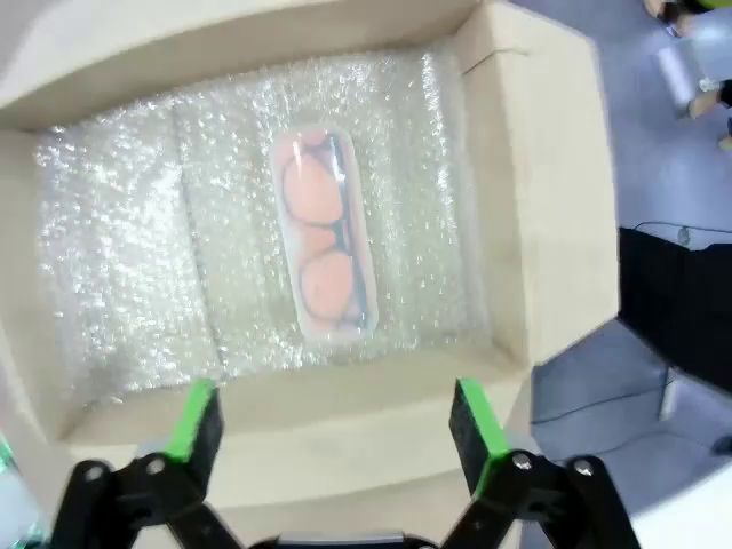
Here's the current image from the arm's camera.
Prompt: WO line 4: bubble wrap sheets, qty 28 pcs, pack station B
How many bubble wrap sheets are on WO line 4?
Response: Line 4 lists 28 pcs of bubble wrap sheets.

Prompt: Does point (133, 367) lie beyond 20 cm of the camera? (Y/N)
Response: Y

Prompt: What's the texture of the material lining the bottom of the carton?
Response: It's clear and shiny with lots of small raised bubbles, like bubble wrap.

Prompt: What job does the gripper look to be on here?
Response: It looks like it's packing an item into a carton or picking one out of it.

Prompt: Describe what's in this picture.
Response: An open cardboard box lined with bubble wrap holds a translucent case with dark-framed glasses over a pinkish-orange backing, with black gripper fingers with green pads at the bottom edge and a grey floor with parts of people off to the right.

